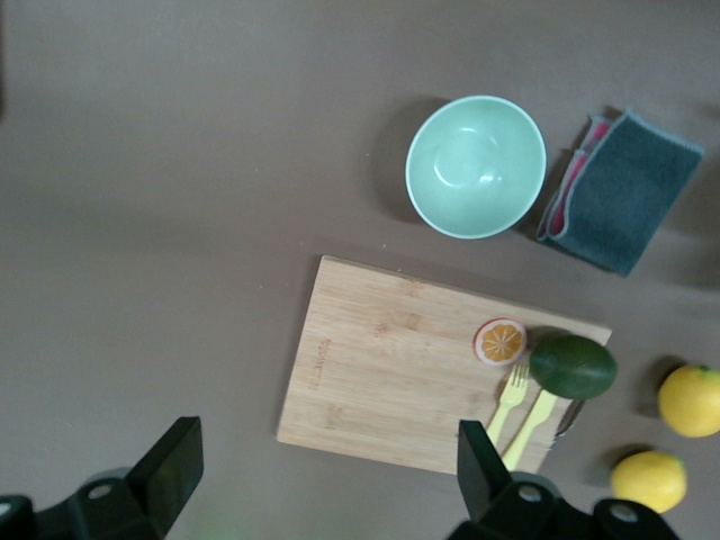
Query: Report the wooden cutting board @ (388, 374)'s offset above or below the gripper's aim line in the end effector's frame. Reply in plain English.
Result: Go 9.1 cm down.
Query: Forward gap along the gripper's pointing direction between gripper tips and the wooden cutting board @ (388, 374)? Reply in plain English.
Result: Around 31.2 cm forward.
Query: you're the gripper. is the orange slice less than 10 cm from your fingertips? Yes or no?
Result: no
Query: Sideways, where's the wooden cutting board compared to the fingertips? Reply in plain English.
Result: About 4.3 cm right, I think.
